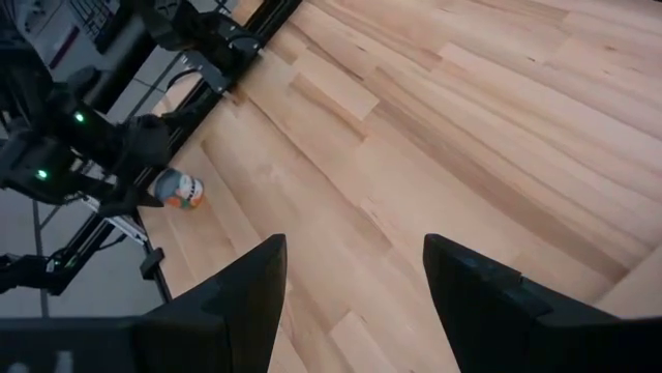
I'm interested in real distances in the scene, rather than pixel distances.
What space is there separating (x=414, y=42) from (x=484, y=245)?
1.023 feet

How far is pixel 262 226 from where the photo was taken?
523 millimetres

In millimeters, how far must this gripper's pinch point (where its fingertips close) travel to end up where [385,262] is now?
315

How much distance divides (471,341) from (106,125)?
52.8cm

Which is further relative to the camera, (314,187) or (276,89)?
(276,89)

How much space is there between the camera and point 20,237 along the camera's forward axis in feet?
10.122

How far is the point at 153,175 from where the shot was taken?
2.279 ft

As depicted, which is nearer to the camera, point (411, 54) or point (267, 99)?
point (411, 54)

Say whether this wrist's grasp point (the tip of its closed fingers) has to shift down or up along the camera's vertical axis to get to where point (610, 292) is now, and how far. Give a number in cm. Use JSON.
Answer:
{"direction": "down", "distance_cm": 6.6}

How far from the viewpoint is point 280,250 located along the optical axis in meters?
0.093

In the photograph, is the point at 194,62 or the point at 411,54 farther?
the point at 194,62

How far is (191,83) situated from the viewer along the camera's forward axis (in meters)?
0.744

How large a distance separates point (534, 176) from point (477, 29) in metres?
0.226

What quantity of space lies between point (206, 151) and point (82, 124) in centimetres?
23.9

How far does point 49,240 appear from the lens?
111.49 inches

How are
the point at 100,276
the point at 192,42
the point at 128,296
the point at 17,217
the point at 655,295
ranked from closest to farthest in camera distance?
the point at 655,295, the point at 192,42, the point at 128,296, the point at 100,276, the point at 17,217

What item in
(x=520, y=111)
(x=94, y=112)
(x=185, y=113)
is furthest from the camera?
(x=185, y=113)

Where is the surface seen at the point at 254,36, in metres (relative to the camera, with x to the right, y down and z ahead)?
(-0.147, -0.301, 0.658)

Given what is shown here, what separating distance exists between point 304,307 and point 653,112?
443 mm

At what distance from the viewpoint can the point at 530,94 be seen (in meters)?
0.396

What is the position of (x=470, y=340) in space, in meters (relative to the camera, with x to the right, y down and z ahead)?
(0.034, 0.036, 0.080)

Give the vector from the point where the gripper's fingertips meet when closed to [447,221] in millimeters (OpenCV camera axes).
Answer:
(128, 19, 283)

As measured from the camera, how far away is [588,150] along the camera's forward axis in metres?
0.349

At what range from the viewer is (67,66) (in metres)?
1.004

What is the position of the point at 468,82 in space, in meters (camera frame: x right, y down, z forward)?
(0.182, -0.140, 0.438)

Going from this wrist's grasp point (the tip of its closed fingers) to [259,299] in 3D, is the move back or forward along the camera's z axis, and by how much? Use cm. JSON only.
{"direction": "back", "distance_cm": 3.6}

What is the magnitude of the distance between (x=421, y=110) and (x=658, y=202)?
26.2 cm
